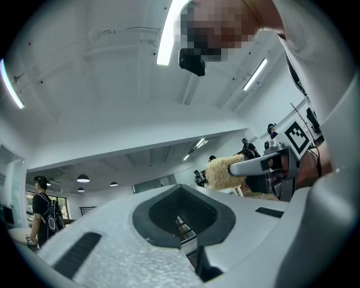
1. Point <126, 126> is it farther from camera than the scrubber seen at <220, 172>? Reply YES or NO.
YES
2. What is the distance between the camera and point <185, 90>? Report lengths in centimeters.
~245.1 cm
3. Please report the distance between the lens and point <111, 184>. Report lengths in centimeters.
~420.0 cm
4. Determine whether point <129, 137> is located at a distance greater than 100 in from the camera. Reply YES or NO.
NO
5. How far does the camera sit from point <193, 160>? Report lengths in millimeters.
~7640 mm
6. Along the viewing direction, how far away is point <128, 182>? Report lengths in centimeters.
~534.8 cm
